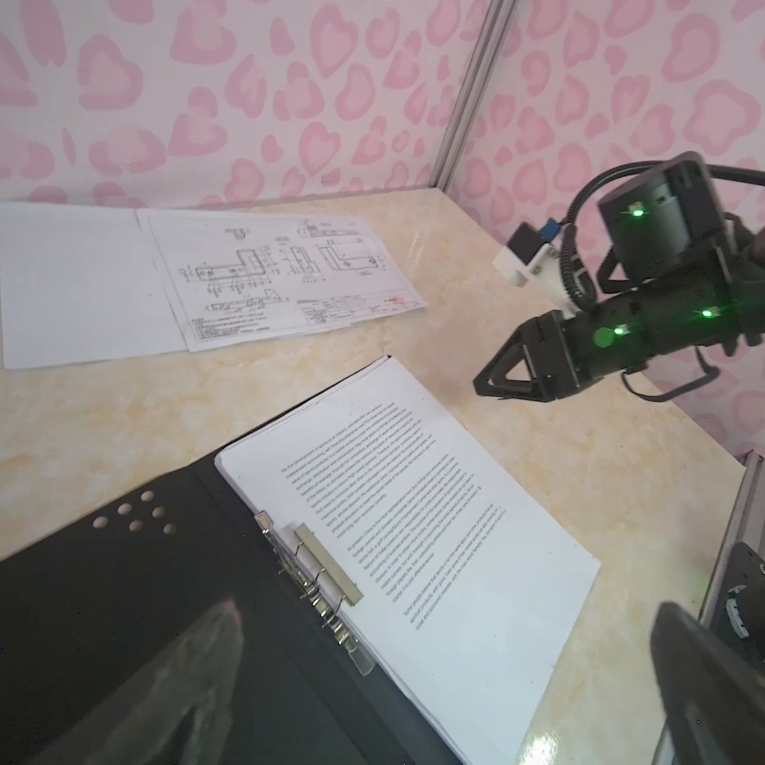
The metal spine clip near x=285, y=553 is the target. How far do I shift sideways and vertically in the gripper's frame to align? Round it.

11 cm to the left, 16 cm down.

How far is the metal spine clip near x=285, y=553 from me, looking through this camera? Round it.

Approximately 32 cm.

